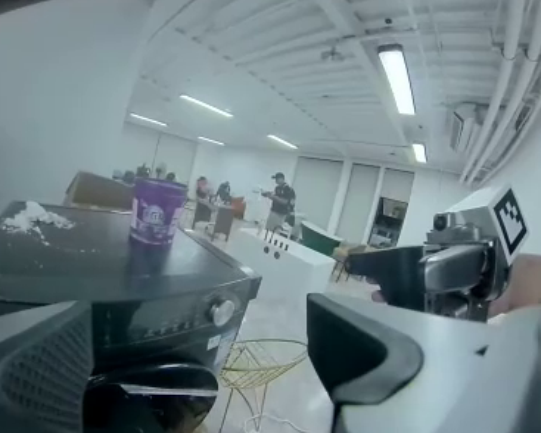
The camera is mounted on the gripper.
Is the spot at pixel (385, 52) nearer to the point the photo was taken from than the spot at pixel (95, 21)? Reply YES or NO.
NO
Estimate depth: the spot at pixel (280, 84). Answer in inches. Number only.
119.9
Which lies at the greater depth: the spot at pixel (77, 72) or the spot at pixel (332, 360)?
spot at pixel (77, 72)
